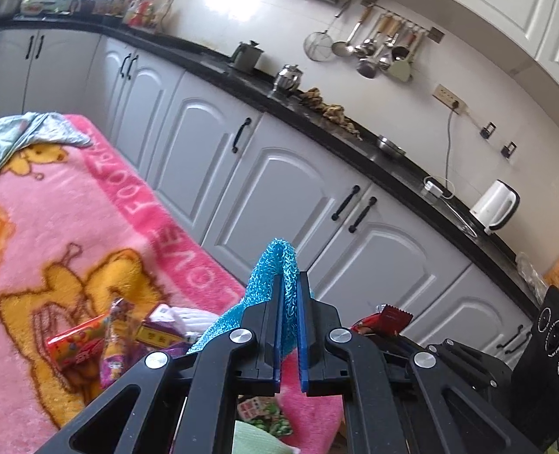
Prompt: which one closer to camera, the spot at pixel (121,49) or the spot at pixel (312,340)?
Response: The spot at pixel (312,340).

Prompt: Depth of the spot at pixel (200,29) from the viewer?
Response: 134.7 centimetres.

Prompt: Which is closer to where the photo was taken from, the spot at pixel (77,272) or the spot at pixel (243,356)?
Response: The spot at pixel (243,356).

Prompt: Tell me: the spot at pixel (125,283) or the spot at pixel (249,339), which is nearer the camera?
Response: The spot at pixel (249,339).

